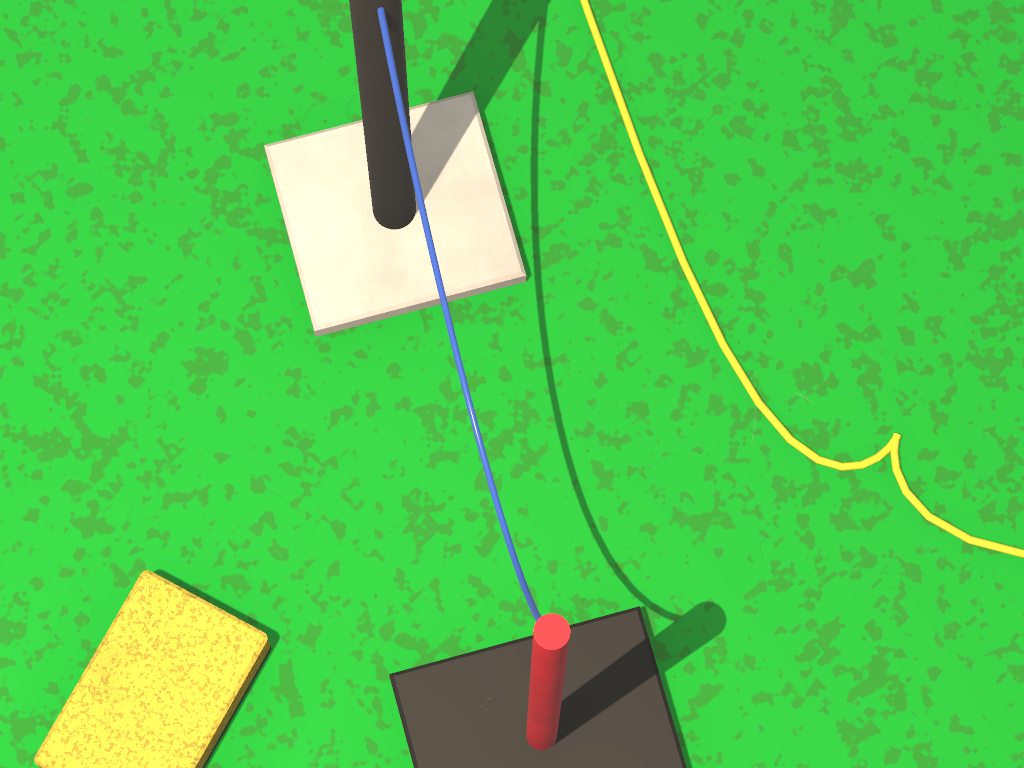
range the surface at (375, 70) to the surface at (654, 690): 0.35 m
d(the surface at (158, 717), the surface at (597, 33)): 0.42 m
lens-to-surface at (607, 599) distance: 1.63 m
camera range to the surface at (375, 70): 1.44 m
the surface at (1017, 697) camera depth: 1.62 m
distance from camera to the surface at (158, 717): 1.59 m
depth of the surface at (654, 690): 1.61 m
